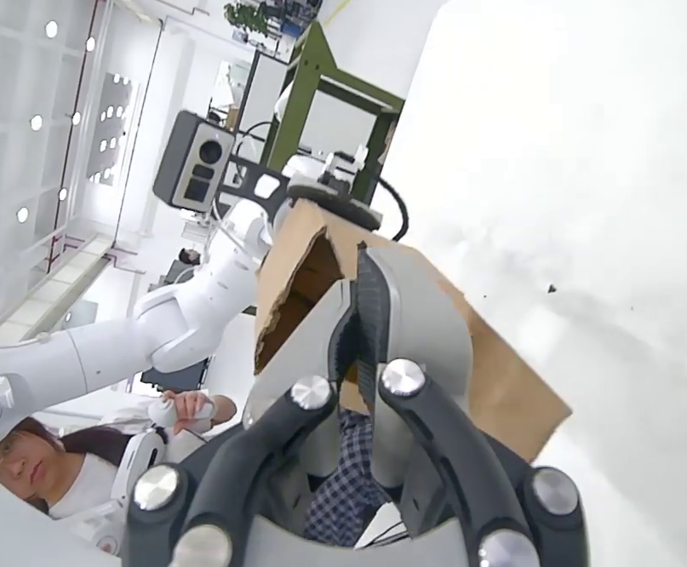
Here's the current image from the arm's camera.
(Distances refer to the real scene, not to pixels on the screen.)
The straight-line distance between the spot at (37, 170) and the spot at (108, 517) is two hundred thirty inches.
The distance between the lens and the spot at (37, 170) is two hundred two inches.
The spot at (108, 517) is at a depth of twenty-nine inches.
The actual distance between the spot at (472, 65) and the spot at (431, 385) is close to twenty-one inches.
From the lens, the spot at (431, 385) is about three inches away.
